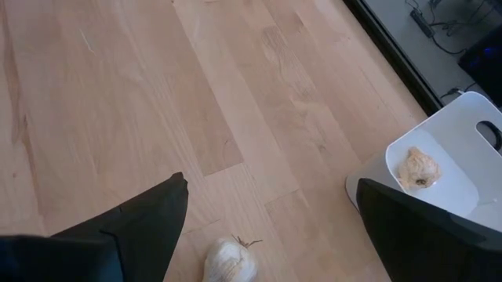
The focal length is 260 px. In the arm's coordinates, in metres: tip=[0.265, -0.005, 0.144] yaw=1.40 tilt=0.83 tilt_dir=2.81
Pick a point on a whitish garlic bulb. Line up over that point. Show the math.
Whitish garlic bulb: at (420, 172)
Spot straight below the gripper: (235, 231)
Error right in the image ≈ 0.210 m
Error up in the image ≈ 0.068 m
Image right, in the arm's axes = (cos(yaw), sin(yaw)) = (cos(1.40), sin(1.40)) = (0.170, 0.985)
Image up, in the arm's axes = (-sin(yaw), cos(yaw)) = (-0.985, 0.170)
Move = error right × image right + error up × image up = 0.210 × (0.170, 0.985) + 0.068 × (-0.985, 0.170) = (-0.031, 0.218) m
Goal = tip + move = (0.265, -0.005) + (-0.031, 0.218) = (0.234, 0.213) m
Length of the move = √((-0.031)² + 0.218²) = 0.220 m
Already lined up (within 0.02 m)? 0.220 ≥ 0.02, so no
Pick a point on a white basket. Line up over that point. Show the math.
White basket: at (464, 193)
Spot straight below the gripper: (235, 231)
Error right in the image ≈ 0.302 m
Error up in the image ≈ 0.058 m
Image right, in the arm's axes = (cos(yaw), sin(yaw)) = (cos(1.40), sin(1.40)) = (0.170, 0.985)
Image up, in the arm's axes = (-sin(yaw), cos(yaw)) = (-0.985, 0.170)
Move = error right × image right + error up × image up = 0.302 × (0.170, 0.985) + 0.058 × (-0.985, 0.170) = (-0.006, 0.307) m
Goal = tip + move = (0.265, -0.005) + (-0.006, 0.307) = (0.259, 0.302) m
Length of the move = √((-0.006)² + 0.307²) = 0.307 m
Already lined up (within 0.02 m)? 0.307 ≥ 0.02, so no
